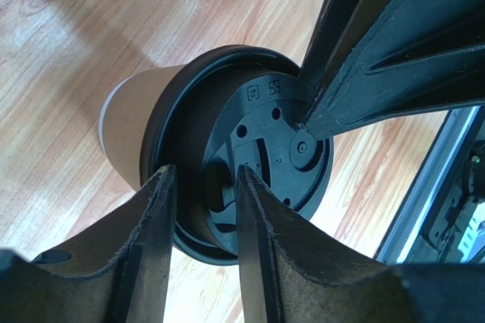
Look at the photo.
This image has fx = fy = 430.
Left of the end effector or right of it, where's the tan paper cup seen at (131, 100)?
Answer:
Left.
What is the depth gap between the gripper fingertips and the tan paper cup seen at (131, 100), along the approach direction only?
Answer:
1.8 in.
